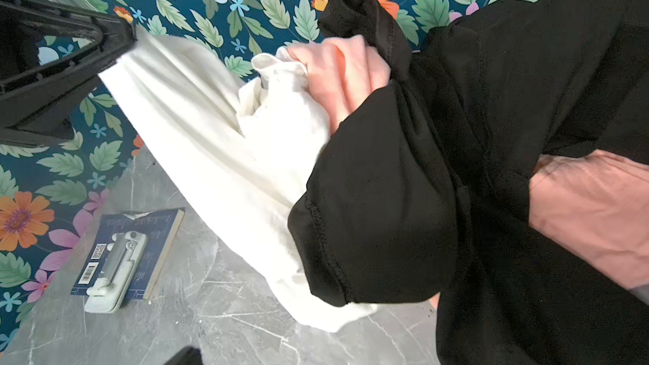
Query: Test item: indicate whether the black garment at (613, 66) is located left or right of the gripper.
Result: right
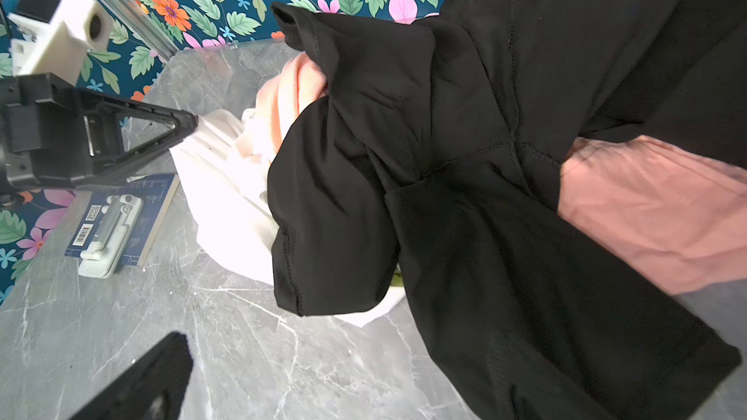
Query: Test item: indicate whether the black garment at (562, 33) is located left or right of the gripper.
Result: right
